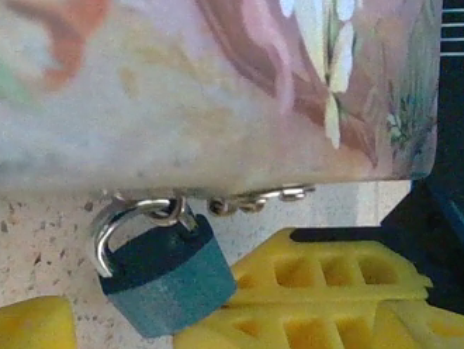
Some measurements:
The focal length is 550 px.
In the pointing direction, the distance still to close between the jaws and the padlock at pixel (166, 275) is 18 mm.
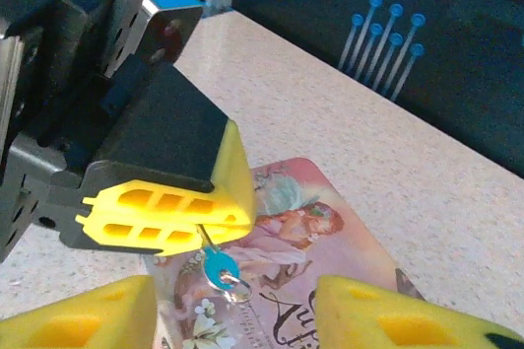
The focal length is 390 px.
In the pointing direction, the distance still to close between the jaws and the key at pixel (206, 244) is 42 mm.
